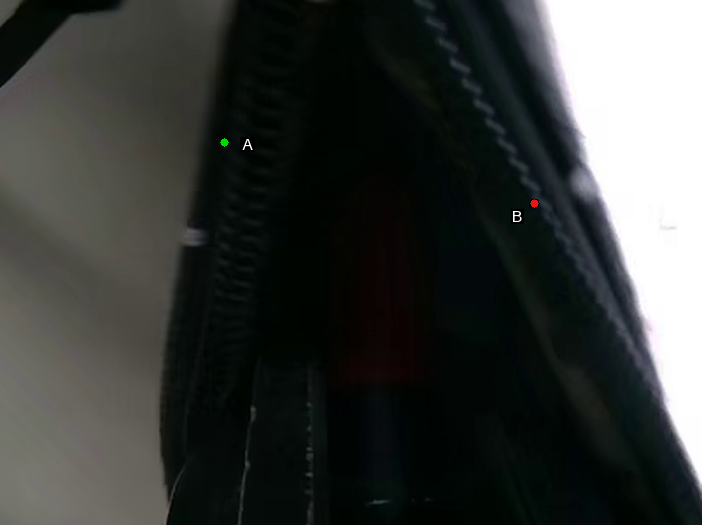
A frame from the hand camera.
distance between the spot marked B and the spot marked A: 2.9 centimeters
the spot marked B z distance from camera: 6.1 centimeters
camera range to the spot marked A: 6.6 centimeters
